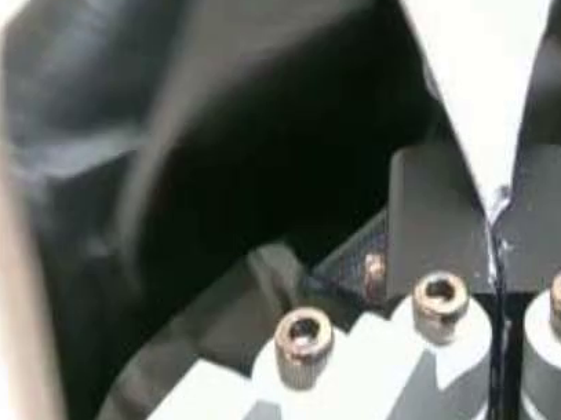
The segment joining the bag located at column 474, row 30 and point column 138, row 252 has a length of 16.2 cm.
The distance from the camera to point column 496, row 29 is 11.8 cm.
The depth of point column 112, row 190 is 25.1 cm.
